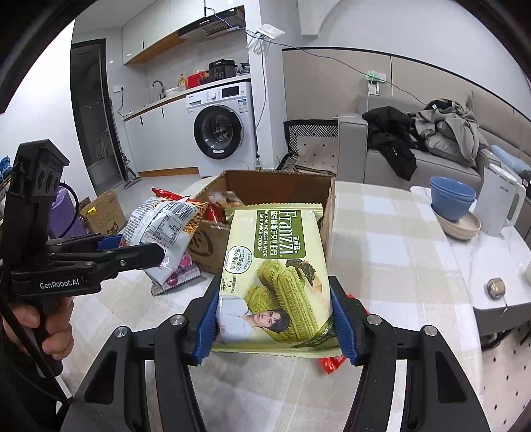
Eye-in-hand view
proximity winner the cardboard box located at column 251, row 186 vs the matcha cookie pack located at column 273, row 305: the matcha cookie pack
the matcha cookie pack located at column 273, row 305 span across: 5.3cm
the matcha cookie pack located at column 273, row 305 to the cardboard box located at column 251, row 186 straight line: 33.8cm
